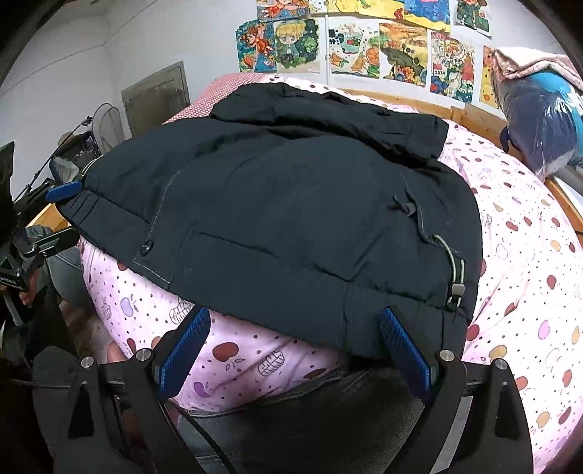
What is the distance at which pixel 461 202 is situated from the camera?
0.613 feet

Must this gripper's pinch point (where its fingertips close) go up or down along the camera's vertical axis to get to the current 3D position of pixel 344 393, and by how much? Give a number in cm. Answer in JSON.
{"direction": "down", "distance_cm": 6.7}

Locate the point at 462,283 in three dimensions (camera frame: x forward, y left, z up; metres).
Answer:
(0.123, -0.119, -0.026)

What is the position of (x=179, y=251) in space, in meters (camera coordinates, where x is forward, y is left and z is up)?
(0.132, 0.072, -0.003)

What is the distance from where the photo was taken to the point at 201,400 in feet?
0.473

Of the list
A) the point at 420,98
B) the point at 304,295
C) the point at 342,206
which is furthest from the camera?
the point at 420,98

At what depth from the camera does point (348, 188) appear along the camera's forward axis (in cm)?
14.7

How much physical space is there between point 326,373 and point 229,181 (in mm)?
160

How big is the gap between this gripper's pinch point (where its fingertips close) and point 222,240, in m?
0.059

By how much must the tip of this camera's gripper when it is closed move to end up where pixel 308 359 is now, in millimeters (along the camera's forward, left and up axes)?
(15, -10, -42)

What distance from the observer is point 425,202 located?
16.8 centimetres

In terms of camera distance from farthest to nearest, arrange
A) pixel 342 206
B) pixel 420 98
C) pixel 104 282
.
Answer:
pixel 420 98, pixel 104 282, pixel 342 206

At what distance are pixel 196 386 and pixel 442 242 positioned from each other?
8.61 inches

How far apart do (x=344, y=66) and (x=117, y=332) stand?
1.305 metres

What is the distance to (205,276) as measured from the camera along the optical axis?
124 mm

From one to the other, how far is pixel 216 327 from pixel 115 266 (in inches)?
5.01

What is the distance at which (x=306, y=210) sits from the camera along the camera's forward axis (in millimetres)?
136

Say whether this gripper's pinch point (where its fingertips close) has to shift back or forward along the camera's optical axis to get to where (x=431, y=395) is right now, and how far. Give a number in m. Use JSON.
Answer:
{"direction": "back", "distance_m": 0.077}

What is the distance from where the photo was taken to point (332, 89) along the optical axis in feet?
1.906

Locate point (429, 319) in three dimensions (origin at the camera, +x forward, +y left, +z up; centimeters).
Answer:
(11.6, -8.4, -4.5)

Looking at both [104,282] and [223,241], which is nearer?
[223,241]

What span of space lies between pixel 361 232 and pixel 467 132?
0.601 metres

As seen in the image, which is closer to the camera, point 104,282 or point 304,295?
point 304,295

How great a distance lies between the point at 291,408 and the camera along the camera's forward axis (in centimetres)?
13.5

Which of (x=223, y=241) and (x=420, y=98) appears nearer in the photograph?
(x=223, y=241)

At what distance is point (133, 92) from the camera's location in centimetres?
127.3

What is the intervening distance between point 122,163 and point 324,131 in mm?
253
